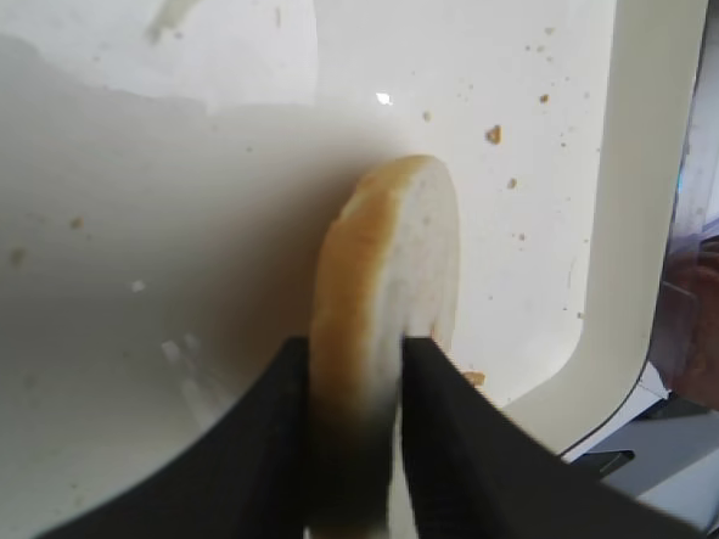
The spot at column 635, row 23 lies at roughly 7.0 in from the camera.
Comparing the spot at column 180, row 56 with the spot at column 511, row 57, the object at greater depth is the spot at column 511, row 57.
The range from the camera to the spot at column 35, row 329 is 5.0 in.
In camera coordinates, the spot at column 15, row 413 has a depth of 5.2 in.
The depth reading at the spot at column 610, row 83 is 7.6 in.
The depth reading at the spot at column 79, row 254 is 4.9 in.
